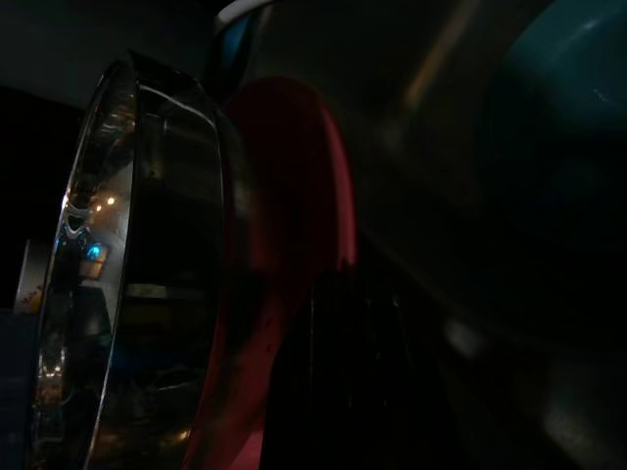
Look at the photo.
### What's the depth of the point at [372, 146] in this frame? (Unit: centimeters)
37.5

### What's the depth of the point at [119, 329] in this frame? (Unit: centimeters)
8.9

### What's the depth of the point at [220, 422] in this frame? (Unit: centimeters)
10.9

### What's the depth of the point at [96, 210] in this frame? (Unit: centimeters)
21.8

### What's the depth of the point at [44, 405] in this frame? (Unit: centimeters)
18.6

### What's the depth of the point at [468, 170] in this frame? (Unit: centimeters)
33.2

